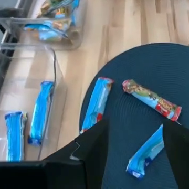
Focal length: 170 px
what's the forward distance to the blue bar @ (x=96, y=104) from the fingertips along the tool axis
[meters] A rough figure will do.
Close to 0.21 meters.
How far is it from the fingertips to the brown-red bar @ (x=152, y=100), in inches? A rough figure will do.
Around 9 inches, I'd say.
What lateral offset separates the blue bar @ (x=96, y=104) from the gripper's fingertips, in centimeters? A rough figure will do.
About 6 centimeters left.
